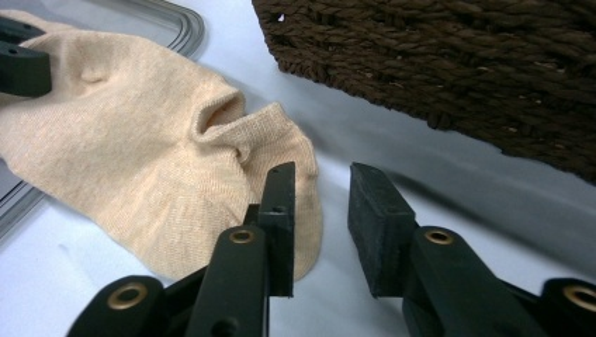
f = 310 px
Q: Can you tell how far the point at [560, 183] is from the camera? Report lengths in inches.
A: 4.1 inches
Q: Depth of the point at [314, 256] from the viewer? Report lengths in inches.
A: 4.2 inches
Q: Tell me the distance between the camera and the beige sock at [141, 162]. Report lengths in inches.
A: 4.4 inches
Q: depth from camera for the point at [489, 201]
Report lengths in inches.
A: 4.2 inches
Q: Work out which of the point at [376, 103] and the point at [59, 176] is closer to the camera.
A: the point at [59, 176]
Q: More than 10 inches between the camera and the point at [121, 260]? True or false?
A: false
